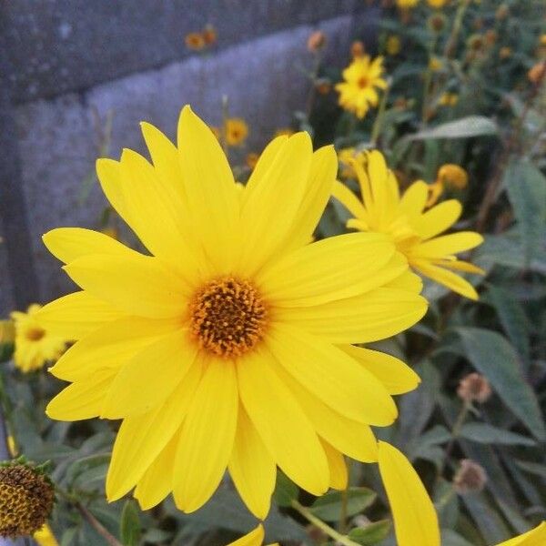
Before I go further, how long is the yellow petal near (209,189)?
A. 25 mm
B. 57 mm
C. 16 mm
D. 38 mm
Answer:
D.
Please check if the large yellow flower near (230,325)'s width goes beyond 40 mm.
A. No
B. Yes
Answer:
B.
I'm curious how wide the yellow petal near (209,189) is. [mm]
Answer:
11 mm
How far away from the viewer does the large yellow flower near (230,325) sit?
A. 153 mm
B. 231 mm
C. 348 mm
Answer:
B.
